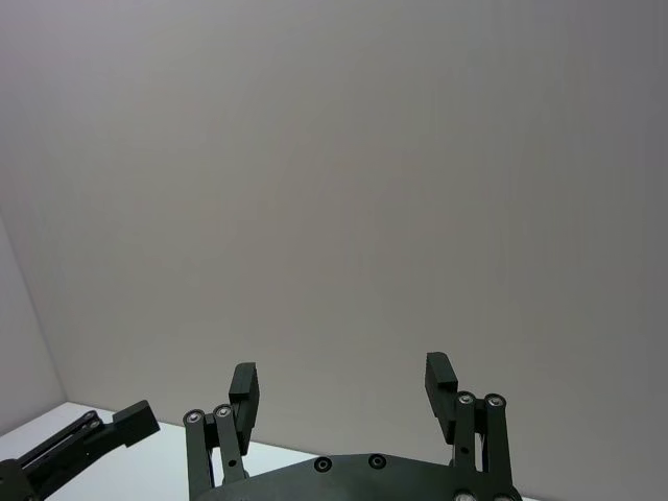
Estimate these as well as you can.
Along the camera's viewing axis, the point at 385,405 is 41 cm out.
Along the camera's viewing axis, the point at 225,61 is 39 cm out.
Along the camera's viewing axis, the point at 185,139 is 44 cm out.
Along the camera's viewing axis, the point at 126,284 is 57 cm out.
